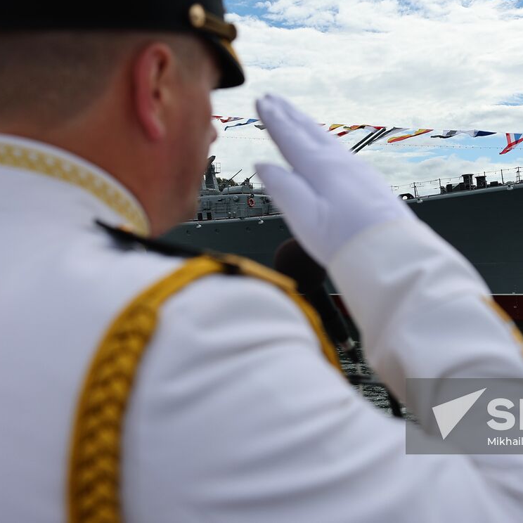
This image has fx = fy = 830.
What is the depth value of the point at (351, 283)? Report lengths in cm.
roughly 63.3 centimeters
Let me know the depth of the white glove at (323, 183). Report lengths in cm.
roughly 68.3 centimeters
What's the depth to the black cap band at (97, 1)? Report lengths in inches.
roughly 24.3 inches
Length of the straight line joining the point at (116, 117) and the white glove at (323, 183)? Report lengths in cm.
roughly 17.0 centimeters
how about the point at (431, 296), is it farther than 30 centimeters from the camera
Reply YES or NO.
YES
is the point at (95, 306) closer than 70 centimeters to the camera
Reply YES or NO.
YES
